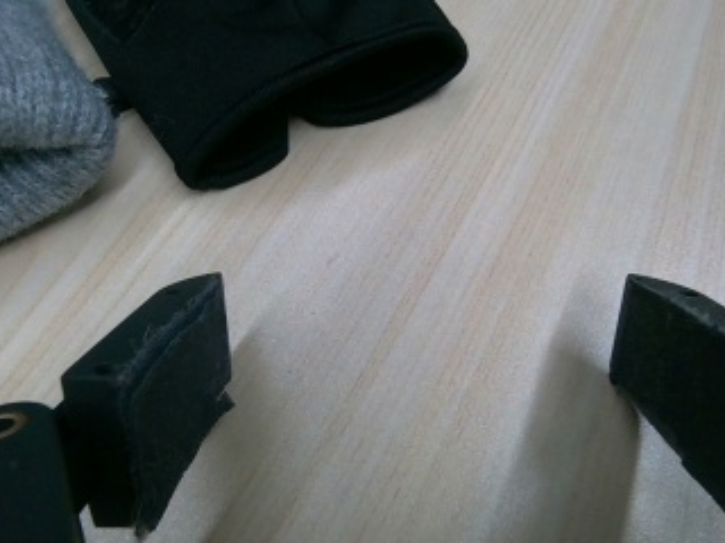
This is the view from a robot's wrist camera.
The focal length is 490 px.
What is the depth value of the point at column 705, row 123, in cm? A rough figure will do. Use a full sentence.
Seen from the camera, the point at column 705, row 123 lies at a depth of 14 cm.

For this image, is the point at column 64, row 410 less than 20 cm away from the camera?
yep

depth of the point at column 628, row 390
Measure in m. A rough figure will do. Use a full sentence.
The point at column 628, row 390 has a depth from the camera of 0.10 m.

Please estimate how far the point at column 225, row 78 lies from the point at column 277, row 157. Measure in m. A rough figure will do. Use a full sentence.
The Euclidean distance from the point at column 225, row 78 to the point at column 277, row 157 measures 0.02 m.

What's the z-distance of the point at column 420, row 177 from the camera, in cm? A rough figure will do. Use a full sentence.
The point at column 420, row 177 sits 13 cm from the camera.

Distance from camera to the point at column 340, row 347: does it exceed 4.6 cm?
yep

